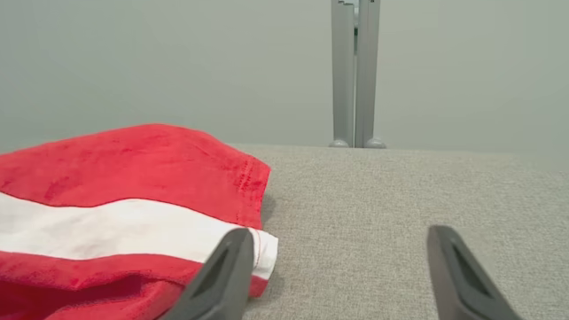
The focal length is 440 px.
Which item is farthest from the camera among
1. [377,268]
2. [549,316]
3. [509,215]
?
[509,215]

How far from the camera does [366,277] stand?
265mm

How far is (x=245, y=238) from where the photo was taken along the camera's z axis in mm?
101

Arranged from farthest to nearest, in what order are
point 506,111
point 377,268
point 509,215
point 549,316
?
point 506,111
point 509,215
point 377,268
point 549,316

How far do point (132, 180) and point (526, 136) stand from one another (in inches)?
27.13

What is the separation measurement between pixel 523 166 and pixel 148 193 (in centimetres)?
33.7

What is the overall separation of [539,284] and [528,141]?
56.5 cm

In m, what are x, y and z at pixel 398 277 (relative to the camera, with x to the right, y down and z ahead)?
(0.072, 0.073, 0.264)

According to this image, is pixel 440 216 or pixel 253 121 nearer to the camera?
pixel 440 216

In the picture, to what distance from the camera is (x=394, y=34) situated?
28.08 inches

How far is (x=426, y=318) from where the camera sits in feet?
0.76

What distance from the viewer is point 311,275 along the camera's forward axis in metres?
0.27

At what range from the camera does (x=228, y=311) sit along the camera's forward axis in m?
0.09

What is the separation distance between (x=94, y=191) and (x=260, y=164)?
4.44 inches

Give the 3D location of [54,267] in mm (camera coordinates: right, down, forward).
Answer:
(-115, 54, 226)

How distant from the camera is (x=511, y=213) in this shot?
1.060 feet

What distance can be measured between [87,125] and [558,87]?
0.85 metres

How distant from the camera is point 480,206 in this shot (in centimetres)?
33.2

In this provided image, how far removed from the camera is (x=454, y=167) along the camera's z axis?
406 mm

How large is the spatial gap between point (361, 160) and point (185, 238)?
0.760 ft

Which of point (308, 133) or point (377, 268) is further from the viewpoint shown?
point (308, 133)

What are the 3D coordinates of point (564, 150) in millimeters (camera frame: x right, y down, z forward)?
(489, -18, 728)

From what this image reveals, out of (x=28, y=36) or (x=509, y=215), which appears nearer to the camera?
(x=509, y=215)
